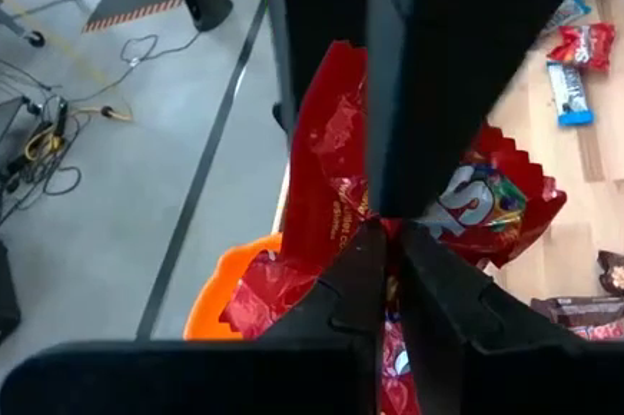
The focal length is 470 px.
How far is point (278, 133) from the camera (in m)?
1.934
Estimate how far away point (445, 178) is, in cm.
8.7
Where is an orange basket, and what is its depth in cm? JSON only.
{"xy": [203, 326], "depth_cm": 39.8}
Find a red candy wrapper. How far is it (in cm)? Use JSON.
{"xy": [584, 49], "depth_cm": 51.7}
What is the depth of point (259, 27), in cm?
243.4
